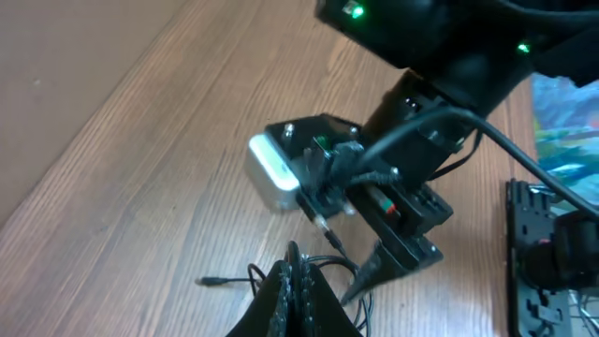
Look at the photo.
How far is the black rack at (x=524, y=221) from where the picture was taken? Roughly 0.469 m.
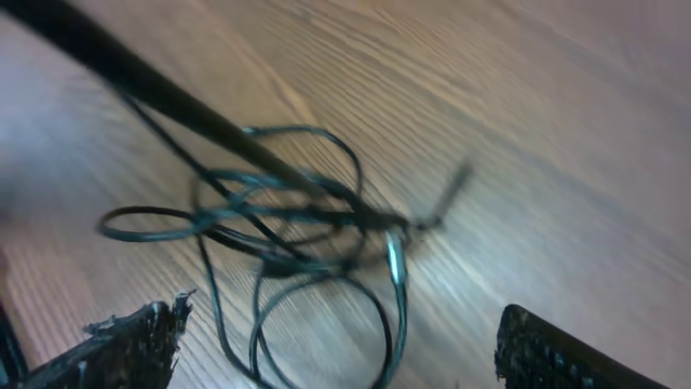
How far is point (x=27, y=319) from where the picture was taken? Roughly 0.345 m.
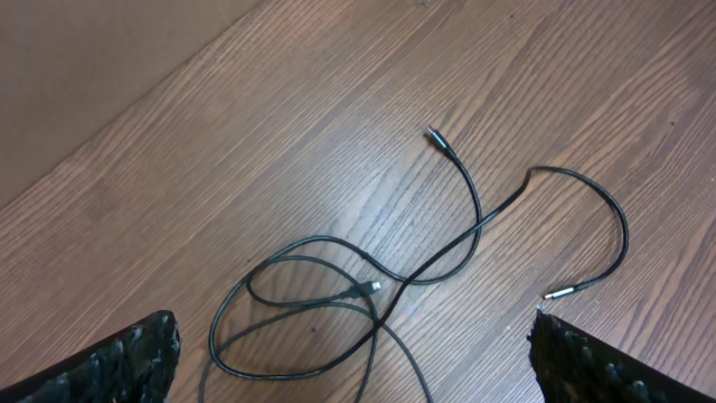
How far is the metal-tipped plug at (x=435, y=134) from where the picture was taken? Roughly 0.402 m.
